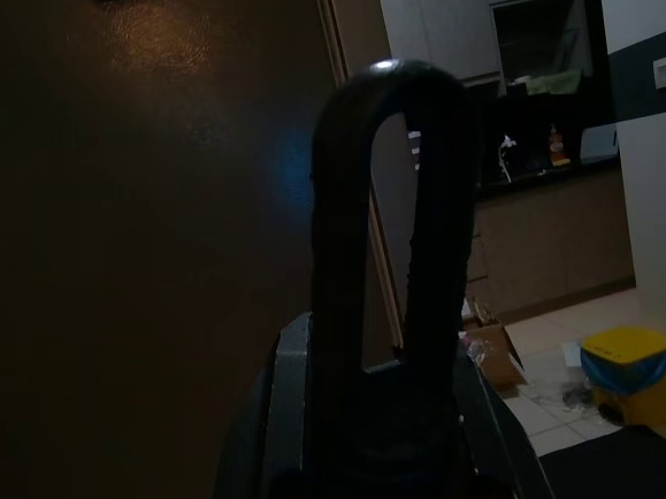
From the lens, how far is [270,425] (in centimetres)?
7.0

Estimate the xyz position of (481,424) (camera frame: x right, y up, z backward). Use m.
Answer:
(0.023, -0.027, -0.071)

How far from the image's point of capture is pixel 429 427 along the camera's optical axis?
0.237 feet

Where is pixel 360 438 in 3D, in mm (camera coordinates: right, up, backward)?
(4, -29, -71)

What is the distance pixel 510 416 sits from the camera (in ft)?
0.244

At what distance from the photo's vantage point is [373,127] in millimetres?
63

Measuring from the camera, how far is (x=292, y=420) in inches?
2.75

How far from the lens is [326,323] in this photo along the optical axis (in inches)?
2.59

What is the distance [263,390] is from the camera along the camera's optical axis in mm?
77

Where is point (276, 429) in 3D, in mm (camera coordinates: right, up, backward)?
(-8, -27, -69)

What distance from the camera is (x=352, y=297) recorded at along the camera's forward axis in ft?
0.213

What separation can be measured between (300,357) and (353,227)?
2.8cm

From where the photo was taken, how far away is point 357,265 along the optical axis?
64mm

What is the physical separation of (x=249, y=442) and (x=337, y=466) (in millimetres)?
14
